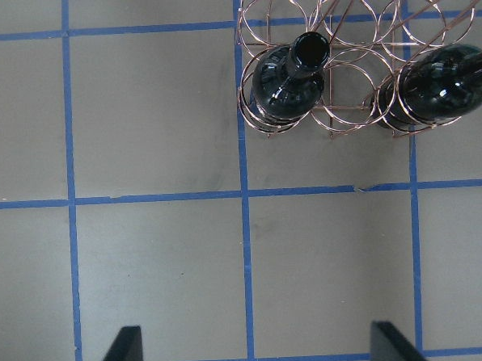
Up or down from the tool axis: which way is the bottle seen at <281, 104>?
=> up
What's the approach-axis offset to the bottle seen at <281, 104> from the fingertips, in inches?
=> 8.2
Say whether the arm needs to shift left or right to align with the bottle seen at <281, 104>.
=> right
